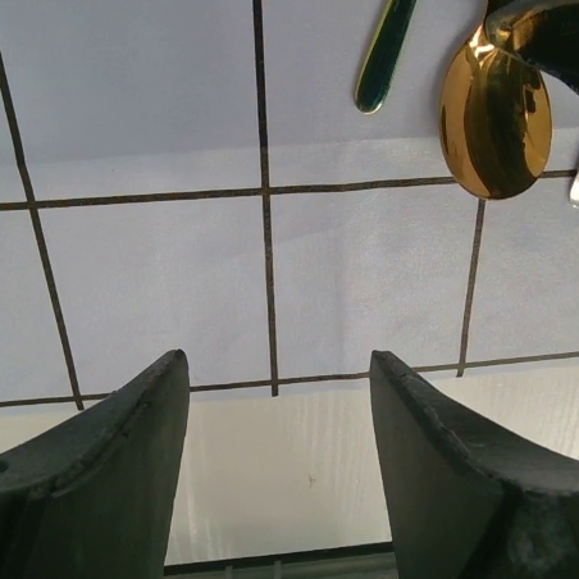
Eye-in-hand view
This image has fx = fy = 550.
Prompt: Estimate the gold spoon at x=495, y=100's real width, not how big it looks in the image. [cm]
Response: about 3.5 centimetres

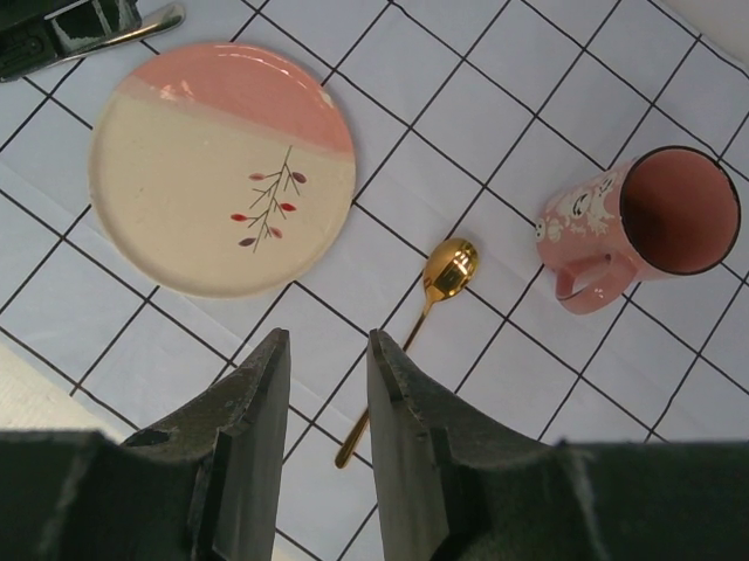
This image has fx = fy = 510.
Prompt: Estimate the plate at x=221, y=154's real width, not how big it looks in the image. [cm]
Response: about 20.9 centimetres

